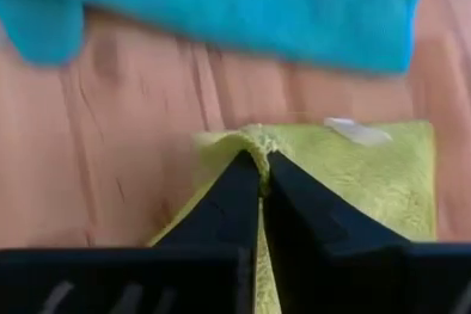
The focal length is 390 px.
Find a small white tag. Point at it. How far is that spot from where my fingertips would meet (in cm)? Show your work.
Where the fingertips would meet: at (259, 166), depth: about 10.9 cm
Small white tag: at (352, 133), depth: about 25.2 cm
Forward = object depth - fingertip depth = 25.2 - 10.9 = 14.3 cm
Right of the fingertips: about 7.4 cm
Down from the fingertips: about 0.3 cm
Distance = sqrt(forward^2 + right^2 + down^2) = sqrt(14.3^2 + 7.4^2 + 0.3^2) = 16.1 cm
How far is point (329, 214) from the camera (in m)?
0.07
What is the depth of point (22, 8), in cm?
24.6
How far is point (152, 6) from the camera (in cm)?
25.3
